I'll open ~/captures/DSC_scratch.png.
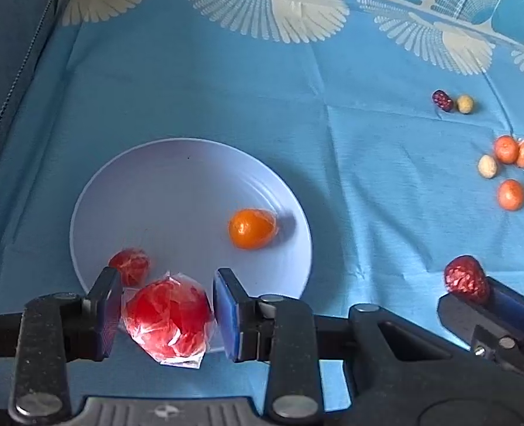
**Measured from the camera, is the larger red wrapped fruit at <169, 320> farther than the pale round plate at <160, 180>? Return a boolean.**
False

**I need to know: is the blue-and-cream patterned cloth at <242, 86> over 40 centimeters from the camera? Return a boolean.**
True

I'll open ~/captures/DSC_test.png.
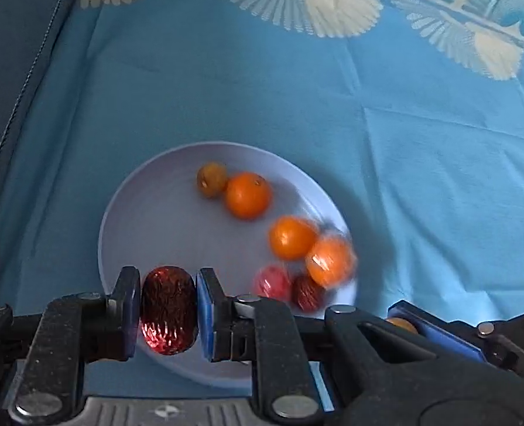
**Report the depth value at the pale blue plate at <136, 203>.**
31.7 centimeters.

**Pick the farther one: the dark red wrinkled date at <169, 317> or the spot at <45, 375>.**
The dark red wrinkled date at <169, 317>.

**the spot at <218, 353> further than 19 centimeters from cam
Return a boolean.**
False

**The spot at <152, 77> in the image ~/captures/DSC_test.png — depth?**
40.2 centimeters.

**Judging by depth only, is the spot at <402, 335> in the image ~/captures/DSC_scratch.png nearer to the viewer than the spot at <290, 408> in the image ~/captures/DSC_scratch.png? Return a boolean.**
False

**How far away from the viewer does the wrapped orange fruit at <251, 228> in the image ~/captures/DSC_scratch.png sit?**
35.2 centimeters.

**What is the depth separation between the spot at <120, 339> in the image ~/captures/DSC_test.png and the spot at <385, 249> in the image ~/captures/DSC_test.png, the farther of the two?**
28.2 centimeters.

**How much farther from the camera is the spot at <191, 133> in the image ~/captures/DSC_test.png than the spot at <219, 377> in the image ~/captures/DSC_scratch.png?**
7.2 centimeters.

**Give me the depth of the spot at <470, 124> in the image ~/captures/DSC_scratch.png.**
54.5 centimeters.

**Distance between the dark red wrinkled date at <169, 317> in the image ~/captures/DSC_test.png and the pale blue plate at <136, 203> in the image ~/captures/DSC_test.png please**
20.1 centimeters.

